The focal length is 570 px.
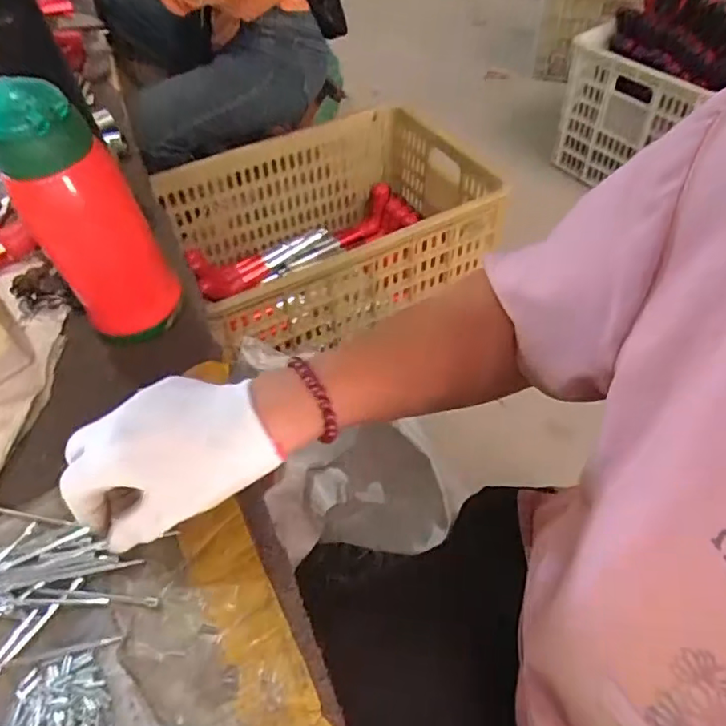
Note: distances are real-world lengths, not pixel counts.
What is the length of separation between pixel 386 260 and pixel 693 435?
830 millimetres

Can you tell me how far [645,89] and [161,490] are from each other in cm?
151.3

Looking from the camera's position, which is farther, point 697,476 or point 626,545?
point 626,545

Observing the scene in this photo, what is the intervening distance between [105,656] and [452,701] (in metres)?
0.250

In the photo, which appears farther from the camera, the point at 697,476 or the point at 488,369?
the point at 488,369

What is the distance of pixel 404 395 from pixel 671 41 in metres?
1.478

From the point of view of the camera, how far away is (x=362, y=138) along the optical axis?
1318 mm

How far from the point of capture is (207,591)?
1.168 ft

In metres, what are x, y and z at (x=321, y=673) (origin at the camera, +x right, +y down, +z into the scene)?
(-0.024, 0.180, 0.329)

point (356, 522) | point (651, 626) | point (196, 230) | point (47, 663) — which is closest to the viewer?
point (651, 626)

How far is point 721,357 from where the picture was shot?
217 millimetres

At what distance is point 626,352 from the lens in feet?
0.942

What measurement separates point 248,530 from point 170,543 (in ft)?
0.174

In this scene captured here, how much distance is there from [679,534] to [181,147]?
1285mm

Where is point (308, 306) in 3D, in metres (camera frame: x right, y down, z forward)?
(-0.095, -0.100, 1.002)

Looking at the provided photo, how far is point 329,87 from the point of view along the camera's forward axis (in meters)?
1.451

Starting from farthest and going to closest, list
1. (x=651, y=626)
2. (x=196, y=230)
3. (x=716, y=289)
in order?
(x=196, y=230), (x=651, y=626), (x=716, y=289)

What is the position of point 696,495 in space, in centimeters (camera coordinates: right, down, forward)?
(13.3, 5.3, 22.6)

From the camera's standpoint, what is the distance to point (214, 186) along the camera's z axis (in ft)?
4.117

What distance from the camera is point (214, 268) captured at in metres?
1.309

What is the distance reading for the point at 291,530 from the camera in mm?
641

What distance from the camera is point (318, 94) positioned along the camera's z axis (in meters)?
1.452

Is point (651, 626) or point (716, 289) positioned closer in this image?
point (716, 289)
